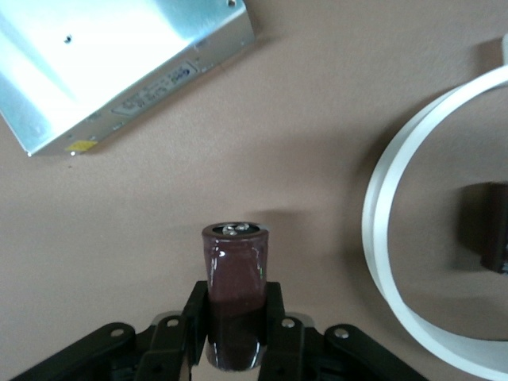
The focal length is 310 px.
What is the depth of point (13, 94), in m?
0.150
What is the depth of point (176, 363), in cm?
8.8
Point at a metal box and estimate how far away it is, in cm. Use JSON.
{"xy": [119, 63], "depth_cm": 14.3}
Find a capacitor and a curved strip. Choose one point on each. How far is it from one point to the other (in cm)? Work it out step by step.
Capacitor: at (235, 294), depth ~ 12.9 cm
Curved strip: at (379, 238), depth ~ 15.6 cm
Difference in the image plane ~ 7.4 cm
Depth difference = 15.6 - 12.9 = 2.7 cm
Straight-line distance = sqrt(difference in the image plane**2 + depth difference**2) = sqrt(7.4**2 + 2.7**2) = 7.9 cm
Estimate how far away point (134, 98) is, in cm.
15.9
